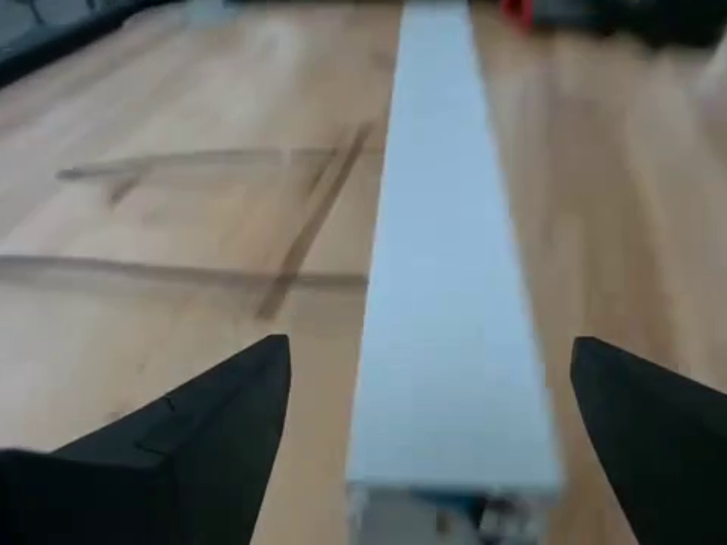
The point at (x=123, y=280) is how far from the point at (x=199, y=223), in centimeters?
Approximately 5.1 cm.
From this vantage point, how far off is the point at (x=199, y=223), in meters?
Roughly 0.277 m from the viewpoint.
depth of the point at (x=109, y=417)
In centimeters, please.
Roughly 18.9 cm.
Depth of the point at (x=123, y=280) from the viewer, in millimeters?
About 246 mm from the camera.
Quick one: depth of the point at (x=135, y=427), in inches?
It's 2.6 in away.
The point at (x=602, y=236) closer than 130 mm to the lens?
no
